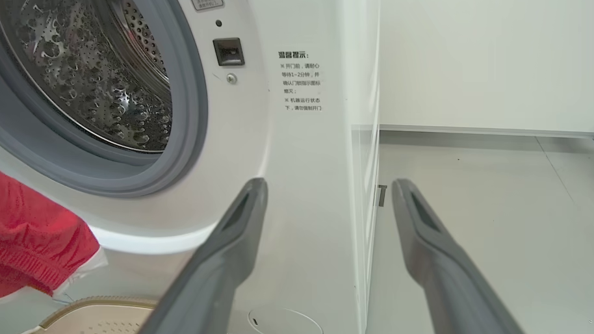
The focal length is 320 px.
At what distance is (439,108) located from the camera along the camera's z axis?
84.7 centimetres

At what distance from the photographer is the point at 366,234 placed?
411 mm

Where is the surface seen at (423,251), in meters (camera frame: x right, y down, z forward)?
(0.033, 0.022, 0.080)

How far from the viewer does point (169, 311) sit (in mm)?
64

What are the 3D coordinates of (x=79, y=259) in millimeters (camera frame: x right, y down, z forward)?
(-200, 85, 296)

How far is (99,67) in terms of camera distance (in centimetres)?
65.9

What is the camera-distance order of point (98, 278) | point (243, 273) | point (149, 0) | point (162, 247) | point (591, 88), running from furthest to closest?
1. point (591, 88)
2. point (98, 278)
3. point (162, 247)
4. point (149, 0)
5. point (243, 273)

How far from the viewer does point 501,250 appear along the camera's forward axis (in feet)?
2.006

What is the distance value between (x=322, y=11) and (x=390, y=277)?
1.729 ft

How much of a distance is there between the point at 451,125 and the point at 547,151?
0.973 ft

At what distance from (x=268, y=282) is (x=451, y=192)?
58.2 centimetres

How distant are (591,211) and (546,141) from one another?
1.014 feet

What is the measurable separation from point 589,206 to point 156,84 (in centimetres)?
103.9

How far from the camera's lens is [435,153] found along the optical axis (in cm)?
93.2

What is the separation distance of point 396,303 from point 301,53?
49.1cm

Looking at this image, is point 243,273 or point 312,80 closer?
point 243,273

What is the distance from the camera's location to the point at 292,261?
1.175ft

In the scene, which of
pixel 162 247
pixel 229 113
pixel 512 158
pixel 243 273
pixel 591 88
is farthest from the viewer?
pixel 512 158

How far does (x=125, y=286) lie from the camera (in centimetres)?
47.9

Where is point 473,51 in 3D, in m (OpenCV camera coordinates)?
(0.421, -0.277, 0.747)

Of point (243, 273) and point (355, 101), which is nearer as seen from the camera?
point (243, 273)

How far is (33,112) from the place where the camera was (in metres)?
0.438

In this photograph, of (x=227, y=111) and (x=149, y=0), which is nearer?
(x=149, y=0)
